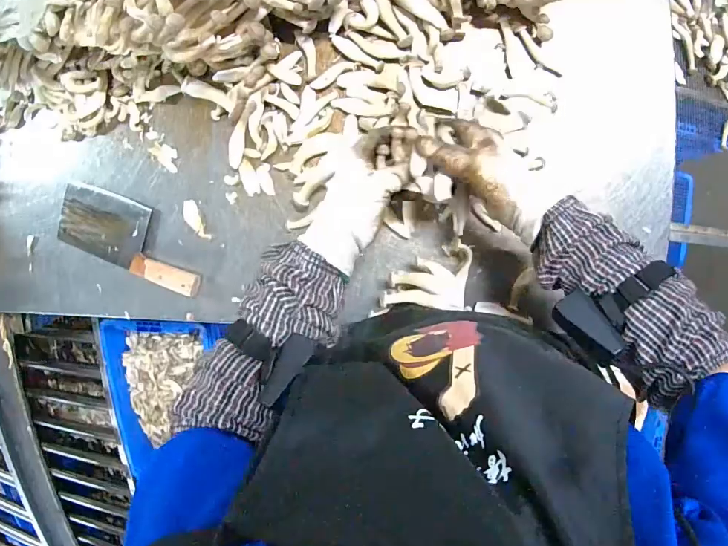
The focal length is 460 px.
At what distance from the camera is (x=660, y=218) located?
0.553 m

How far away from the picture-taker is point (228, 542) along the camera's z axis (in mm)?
225

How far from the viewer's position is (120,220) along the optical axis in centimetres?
61.7

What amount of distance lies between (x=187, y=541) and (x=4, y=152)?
0.800m

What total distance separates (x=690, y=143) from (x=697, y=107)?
0.246ft

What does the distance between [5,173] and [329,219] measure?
67.7cm

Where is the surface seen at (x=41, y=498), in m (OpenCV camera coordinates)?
(-0.856, 0.554, 0.853)

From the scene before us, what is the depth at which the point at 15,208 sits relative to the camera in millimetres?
646

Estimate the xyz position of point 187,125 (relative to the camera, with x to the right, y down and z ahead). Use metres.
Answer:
(-0.251, -0.213, 0.591)

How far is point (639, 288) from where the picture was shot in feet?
1.128

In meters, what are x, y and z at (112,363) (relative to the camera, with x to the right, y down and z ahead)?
(-0.788, 0.263, 1.243)

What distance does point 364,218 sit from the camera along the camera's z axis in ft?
1.457

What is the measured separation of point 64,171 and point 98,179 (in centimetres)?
8.3

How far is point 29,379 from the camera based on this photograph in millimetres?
1339

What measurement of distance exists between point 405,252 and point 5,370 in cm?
98.2

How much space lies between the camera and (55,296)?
2.206 feet

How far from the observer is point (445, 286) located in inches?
21.81
